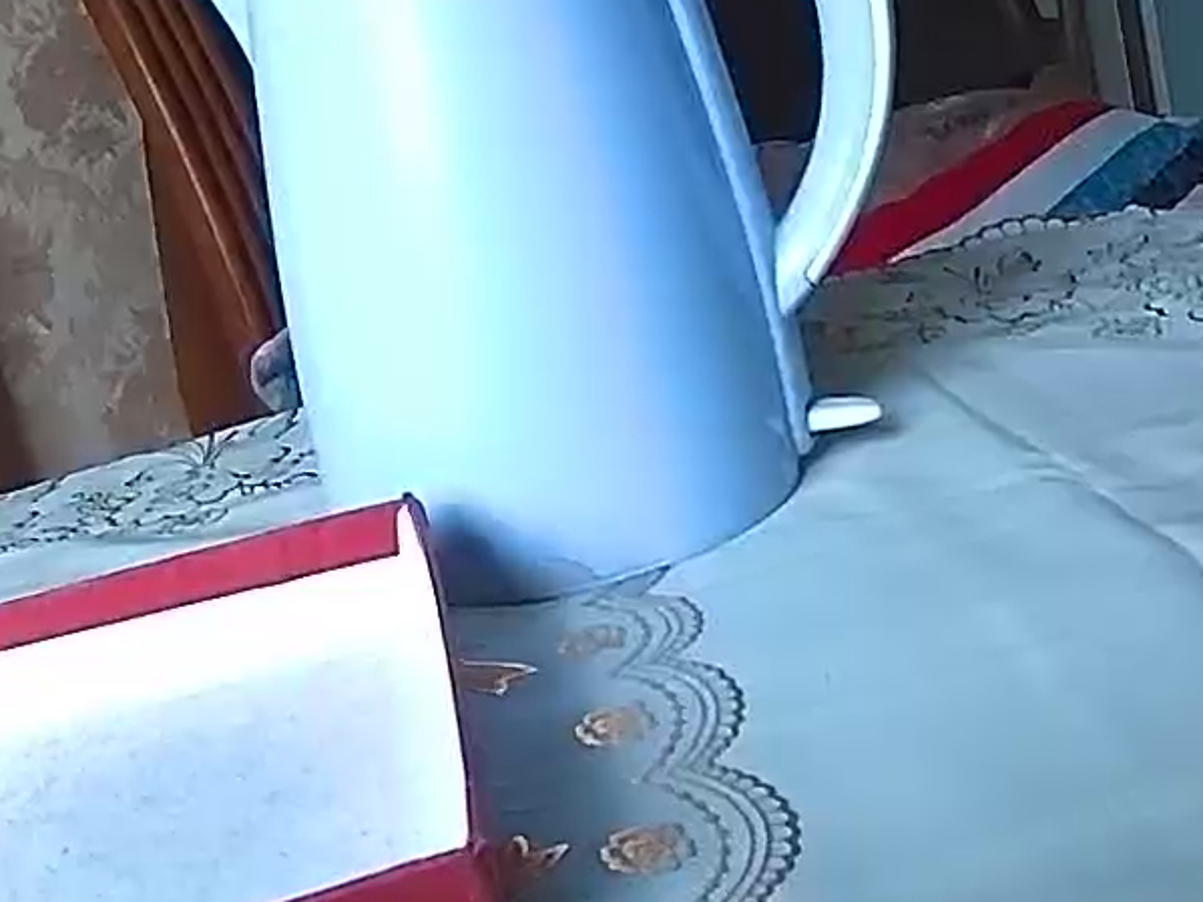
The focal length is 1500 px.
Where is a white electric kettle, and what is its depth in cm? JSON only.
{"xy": [539, 276], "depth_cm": 40.2}
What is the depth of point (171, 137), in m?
1.204
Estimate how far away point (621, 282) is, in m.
0.407
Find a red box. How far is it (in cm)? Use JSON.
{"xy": [193, 784], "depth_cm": 33.9}
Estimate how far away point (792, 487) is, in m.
0.456
